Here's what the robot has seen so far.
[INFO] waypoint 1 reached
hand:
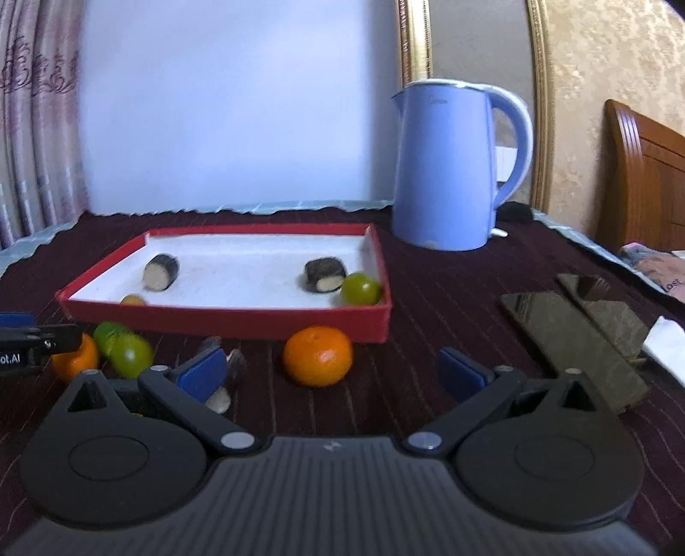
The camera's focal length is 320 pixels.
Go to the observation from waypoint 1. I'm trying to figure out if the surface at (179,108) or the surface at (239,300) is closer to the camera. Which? surface at (239,300)
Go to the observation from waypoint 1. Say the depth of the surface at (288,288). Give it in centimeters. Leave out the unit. 31.5
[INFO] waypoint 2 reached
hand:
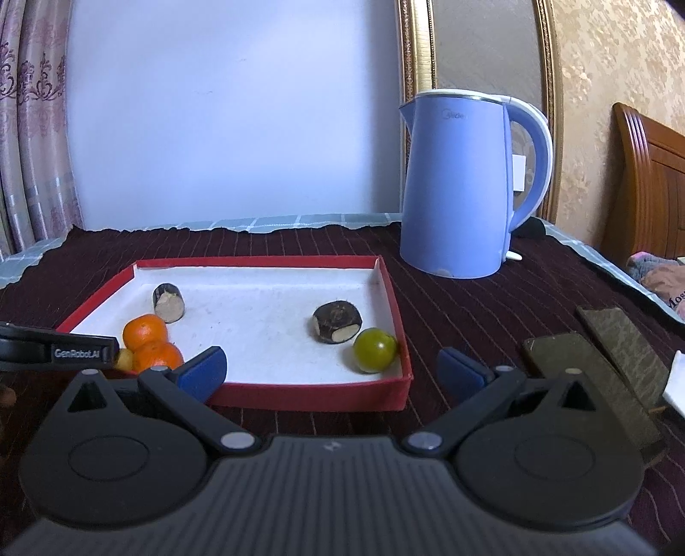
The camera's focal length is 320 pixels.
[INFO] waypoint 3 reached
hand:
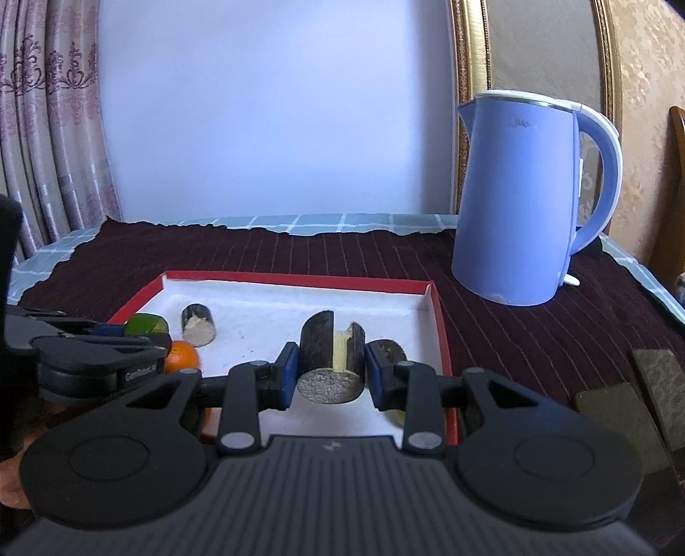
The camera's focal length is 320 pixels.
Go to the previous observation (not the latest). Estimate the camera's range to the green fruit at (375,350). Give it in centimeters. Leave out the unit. 22.2
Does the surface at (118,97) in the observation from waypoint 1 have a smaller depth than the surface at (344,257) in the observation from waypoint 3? nope
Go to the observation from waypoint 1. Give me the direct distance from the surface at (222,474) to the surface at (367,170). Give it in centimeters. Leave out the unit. 88.2
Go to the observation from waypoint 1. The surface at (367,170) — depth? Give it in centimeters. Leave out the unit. 85.8
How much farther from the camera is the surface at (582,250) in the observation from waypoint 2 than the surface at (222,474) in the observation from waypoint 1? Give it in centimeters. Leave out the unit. 39.1
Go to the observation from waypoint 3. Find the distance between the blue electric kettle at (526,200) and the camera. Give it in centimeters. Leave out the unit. 27.9
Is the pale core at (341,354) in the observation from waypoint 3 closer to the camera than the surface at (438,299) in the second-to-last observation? yep
